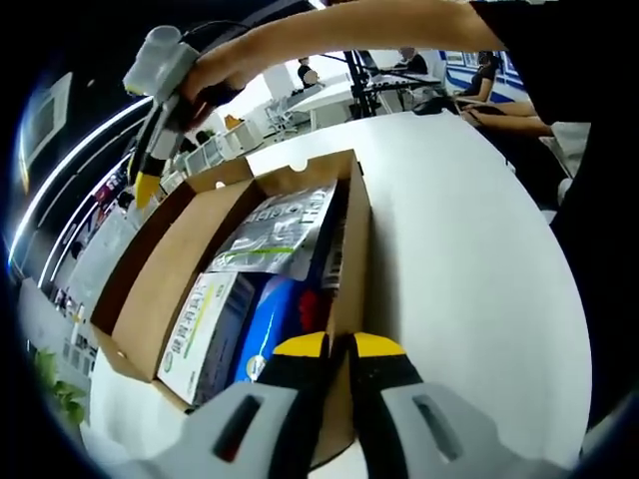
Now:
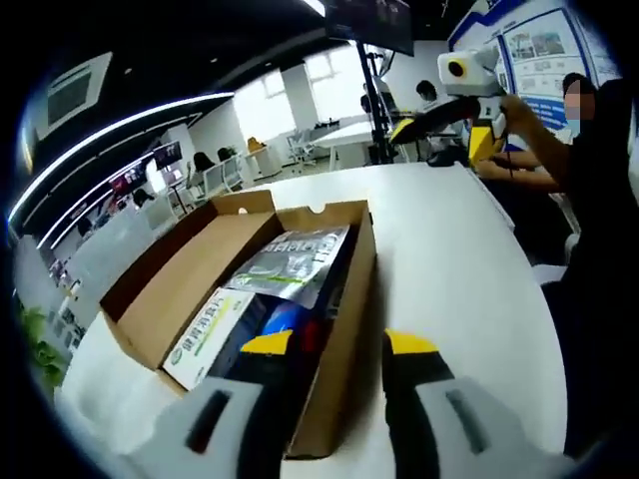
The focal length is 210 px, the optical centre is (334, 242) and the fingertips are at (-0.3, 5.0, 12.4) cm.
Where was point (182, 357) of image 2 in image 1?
[173, 362]
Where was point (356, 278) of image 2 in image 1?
[351, 237]
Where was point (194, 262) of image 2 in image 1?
[175, 251]
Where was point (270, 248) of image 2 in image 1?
[252, 219]
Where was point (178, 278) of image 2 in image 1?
[161, 272]
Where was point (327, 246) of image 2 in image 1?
[315, 205]
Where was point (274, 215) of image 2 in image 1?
[252, 181]
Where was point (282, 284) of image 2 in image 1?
[267, 257]
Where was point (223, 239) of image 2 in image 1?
[201, 219]
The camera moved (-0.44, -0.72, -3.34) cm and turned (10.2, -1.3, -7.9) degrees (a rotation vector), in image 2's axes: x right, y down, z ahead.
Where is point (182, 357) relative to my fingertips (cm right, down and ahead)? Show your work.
Same point in image 1: (173, 362)
Lens distortion: too large to triangulate
Depth ~ 13.0 cm
Right of the camera ~ -13.7 cm
Down from the camera ~ 10.4 cm
From the fingertips = (right, down, depth) - fingertips = (-13.7, 10.4, 13.0) - (-0.3, 5.0, 12.4) = (-13.4, 5.4, 0.6) cm
If I closed now, would that point be between the fingertips? no
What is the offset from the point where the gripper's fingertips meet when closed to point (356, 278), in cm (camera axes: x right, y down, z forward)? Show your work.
Same point in image 1: (351, 237)
Lens distortion: small
Without the rotation = (351, 237) rotated by (-10.2, 1.3, 7.9) degrees = (354, 277)
Disparity in x = 354 - 356 = -2 px, too small to triangulate
Depth ~ 20.1 cm
Right of the camera ~ 2.2 cm
Down from the camera ~ 3.6 cm
From the fingertips = (right, down, depth) - fingertips = (2.2, 3.6, 20.1) - (-0.3, 5.0, 12.4) = (2.5, -1.4, 7.7) cm
If I closed now, would that point be between the fingertips? no
